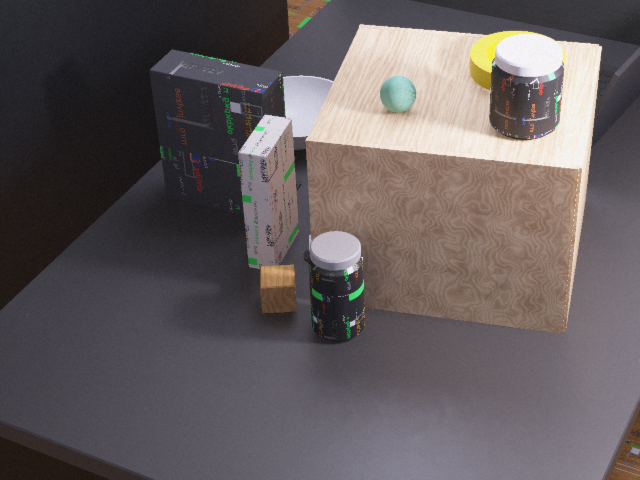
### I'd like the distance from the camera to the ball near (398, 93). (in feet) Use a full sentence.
In this image, the depth of the ball near (398, 93) is roughly 4.9 ft.

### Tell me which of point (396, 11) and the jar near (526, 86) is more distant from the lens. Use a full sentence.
Between point (396, 11) and the jar near (526, 86), the one lying at greater depth is point (396, 11).

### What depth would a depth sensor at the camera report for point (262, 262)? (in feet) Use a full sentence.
Relative to the camera, point (262, 262) sits at a depth of 5.5 ft.

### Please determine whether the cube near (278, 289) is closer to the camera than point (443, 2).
yep

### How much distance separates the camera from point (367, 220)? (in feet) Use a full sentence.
Point (367, 220) is at a depth of 5.0 ft.

